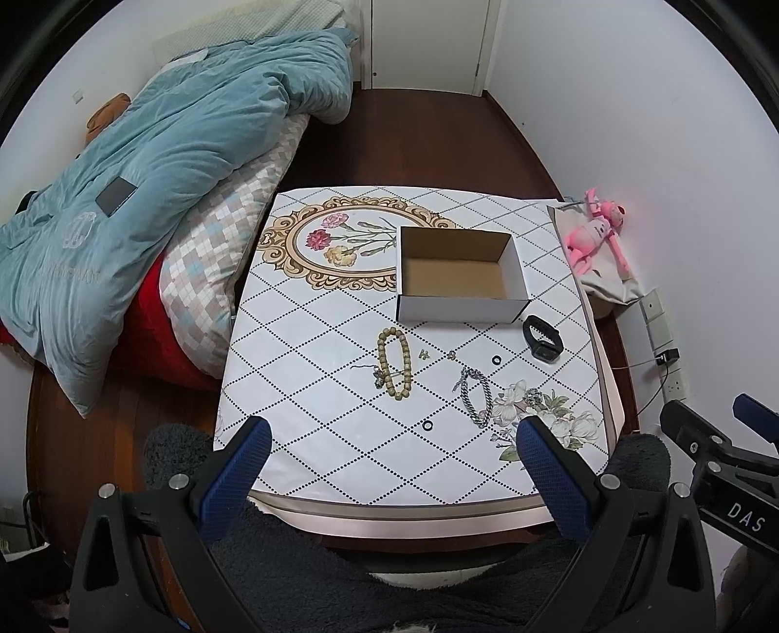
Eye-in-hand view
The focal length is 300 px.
Cropping slivers off the image's lower edge, which object is lost sooner, the pink plush toy or the black smartwatch?
Answer: the black smartwatch
In a per-half count of items, which half's total, left or right, does the pink plush toy not add to?
Answer: left
The black smartwatch would fall on which page of a book spread, left or right, if the image is printed mirrored?
Answer: left
If the left arm grips the box at column 455, row 275 across its width and the right arm grips the black smartwatch the same way, which arm's gripper is open narrower, right arm or left arm?
Answer: right arm
Is `depth(the pink plush toy) - depth(the black smartwatch)` positive or negative?
Answer: positive
